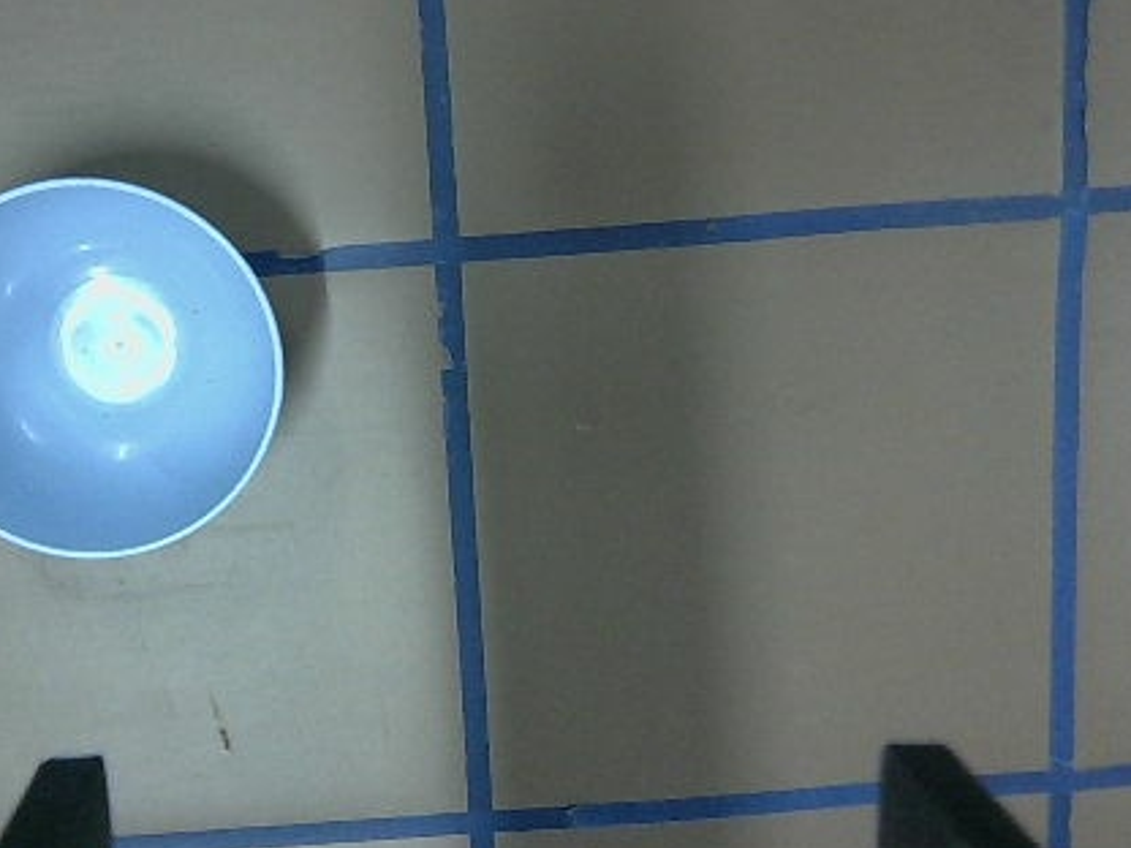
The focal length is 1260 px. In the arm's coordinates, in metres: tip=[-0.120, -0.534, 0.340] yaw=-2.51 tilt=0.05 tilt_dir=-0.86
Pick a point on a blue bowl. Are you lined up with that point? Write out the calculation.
Blue bowl: at (88, 360)
Going straight down, the gripper lands at: (429, 415)
Gap right in the picture ≈ -0.136 m
Gap up in the picture ≈ 0.025 m
Picture right, in the arm's axes = (cos(yaw), sin(yaw)) = (cos(-2.51), sin(-2.51)) = (-0.807, -0.590)
Picture up, in the arm's axes = (-sin(yaw), cos(yaw)) = (0.590, -0.807)
Move = gap right × picture right + gap up × picture up = -0.136 × (-0.807, -0.590) + 0.025 × (0.590, -0.807) = (0.125, 0.060) m
Target = tip + move = (-0.120, -0.534) + (0.125, 0.060) = (0.005, -0.474) m
Distance to move = √(0.125² + 0.060²) = 0.139 m
Lined up (within 0.02 m)? 0.139 ≥ 0.02, so no
